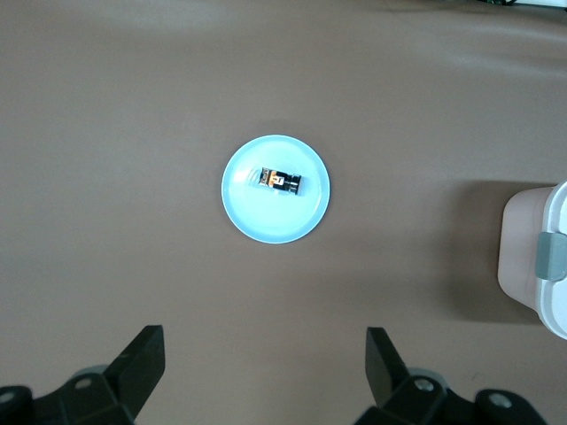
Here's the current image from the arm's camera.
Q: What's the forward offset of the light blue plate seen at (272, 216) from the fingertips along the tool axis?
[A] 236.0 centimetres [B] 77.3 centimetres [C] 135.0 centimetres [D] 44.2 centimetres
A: [D]
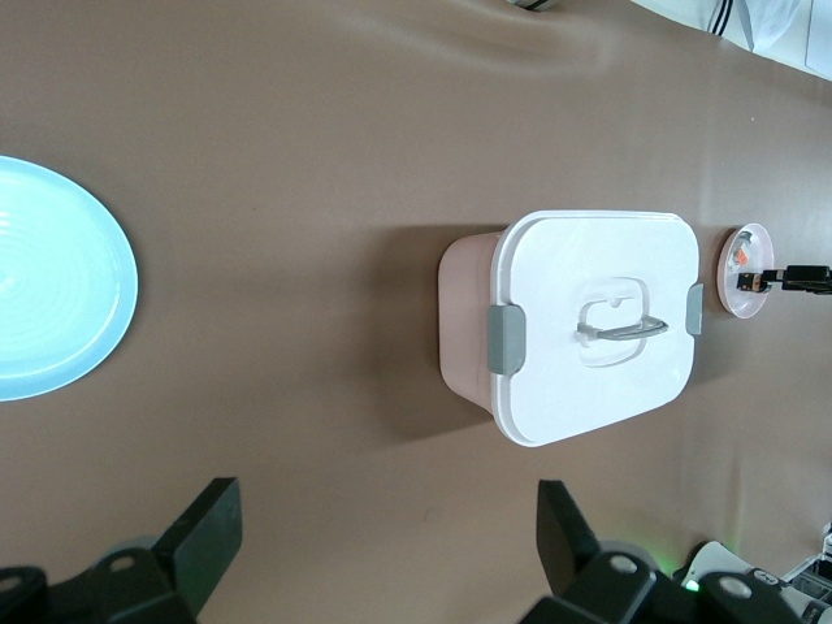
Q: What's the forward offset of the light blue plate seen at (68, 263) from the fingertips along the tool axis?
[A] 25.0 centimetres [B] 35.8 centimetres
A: [A]
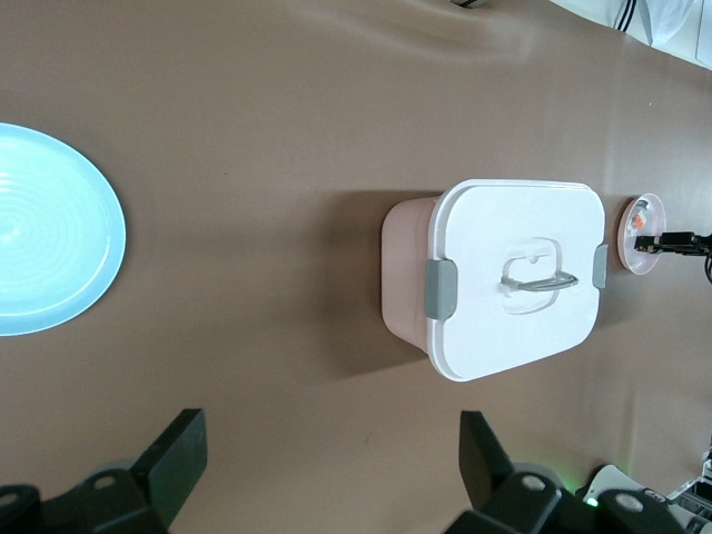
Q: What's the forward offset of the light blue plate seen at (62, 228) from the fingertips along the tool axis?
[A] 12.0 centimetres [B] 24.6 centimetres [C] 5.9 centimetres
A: [B]
